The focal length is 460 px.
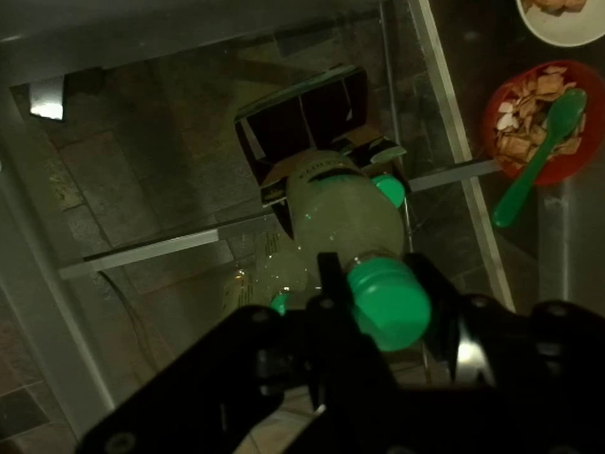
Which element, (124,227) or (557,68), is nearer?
(557,68)

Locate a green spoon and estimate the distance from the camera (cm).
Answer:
(565, 116), 46.9 cm

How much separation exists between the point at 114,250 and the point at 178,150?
71.6 centimetres

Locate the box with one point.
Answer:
[300,94]

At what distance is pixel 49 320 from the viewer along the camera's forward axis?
1.738 ft

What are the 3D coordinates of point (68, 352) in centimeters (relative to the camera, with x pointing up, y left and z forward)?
(-15.0, 28.1, 54.8)

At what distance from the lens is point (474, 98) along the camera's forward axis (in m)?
0.505

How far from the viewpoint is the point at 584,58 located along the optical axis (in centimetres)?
48.3

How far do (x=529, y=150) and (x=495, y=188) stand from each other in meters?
0.075

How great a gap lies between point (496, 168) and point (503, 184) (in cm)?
2.4

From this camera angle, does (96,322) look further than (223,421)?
Yes

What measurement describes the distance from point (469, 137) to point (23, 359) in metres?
1.453

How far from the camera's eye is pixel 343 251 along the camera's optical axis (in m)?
0.168

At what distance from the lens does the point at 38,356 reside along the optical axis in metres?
0.536

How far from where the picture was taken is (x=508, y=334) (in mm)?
104

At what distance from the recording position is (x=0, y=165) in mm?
462

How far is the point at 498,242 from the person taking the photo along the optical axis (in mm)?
576

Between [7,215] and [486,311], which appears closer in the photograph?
[486,311]

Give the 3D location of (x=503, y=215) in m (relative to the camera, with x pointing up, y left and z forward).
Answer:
(0.011, -0.198, 0.461)

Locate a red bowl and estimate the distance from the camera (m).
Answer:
[595, 126], 0.471 m
